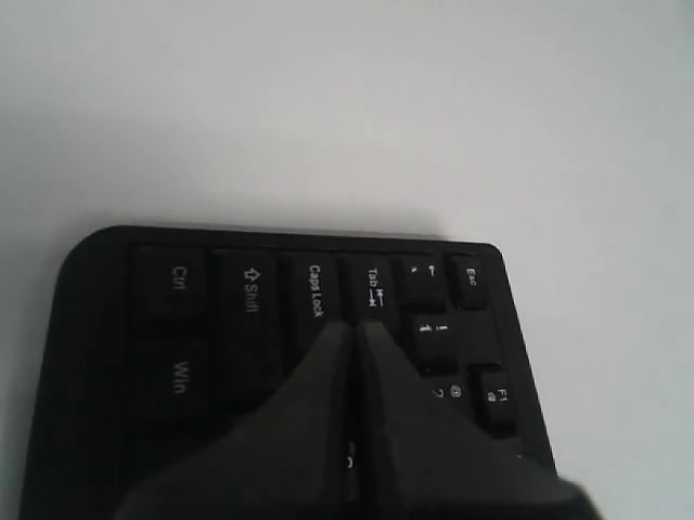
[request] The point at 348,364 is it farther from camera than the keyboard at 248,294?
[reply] Nope.
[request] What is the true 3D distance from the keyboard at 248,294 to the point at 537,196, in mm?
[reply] Approx. 152 mm.
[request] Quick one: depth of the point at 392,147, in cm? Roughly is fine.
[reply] Approx. 21 cm.
